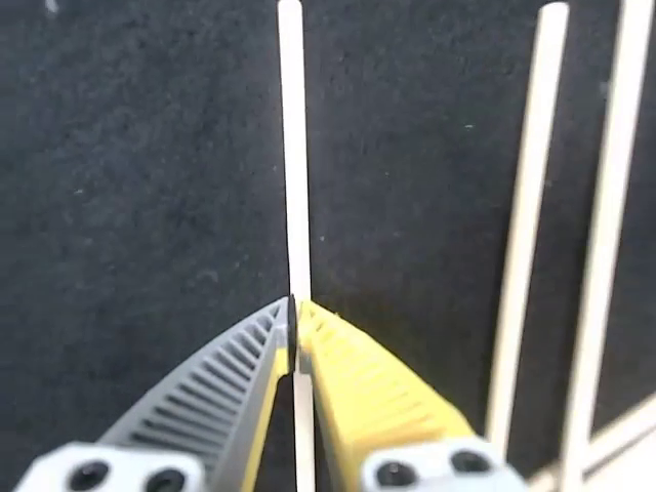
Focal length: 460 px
- Checking: how far is the wooden chopstick seen at (294, 142) from my camera right now, in centimeters? Round it. Digits only.
= 13
- I need to know if pixel (558, 123) is closer than 25 centimeters to the camera. Write 1 for yes and 0 for no.
= 1
- Range to pixel (68, 332), in centimeters? Round it. Digits only.
= 14
- Along the viewing direction, how far away is pixel (310, 291), in centimeters? Round it. Digits only.
= 14
- What's the length of the vector from pixel (310, 291) to the wooden chopstick seen at (294, 142), in centimeters? Round it. Digits only.
= 5
- Which would the camera see as farther away: pixel (76, 25) or pixel (596, 244)?
= pixel (596, 244)
